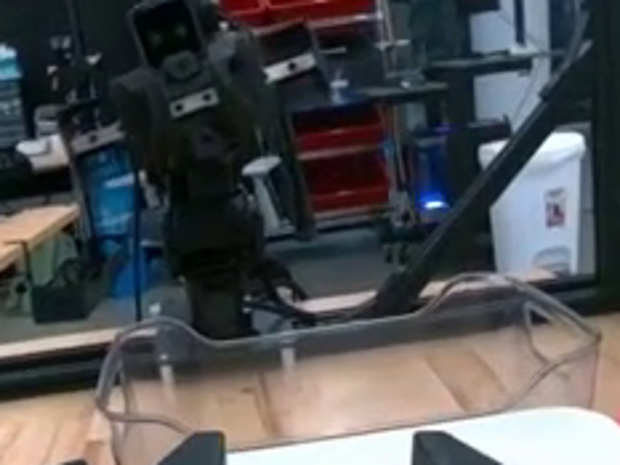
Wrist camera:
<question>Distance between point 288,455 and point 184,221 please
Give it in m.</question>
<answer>0.311 meters.</answer>
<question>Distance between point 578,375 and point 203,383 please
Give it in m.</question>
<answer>0.359 meters.</answer>
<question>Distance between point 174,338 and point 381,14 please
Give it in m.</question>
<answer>3.742 meters.</answer>
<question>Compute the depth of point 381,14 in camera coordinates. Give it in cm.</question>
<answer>422.6 centimeters.</answer>
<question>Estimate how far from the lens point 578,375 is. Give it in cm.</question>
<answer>44.3 centimeters.</answer>
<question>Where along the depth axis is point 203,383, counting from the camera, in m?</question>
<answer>0.716 meters.</answer>
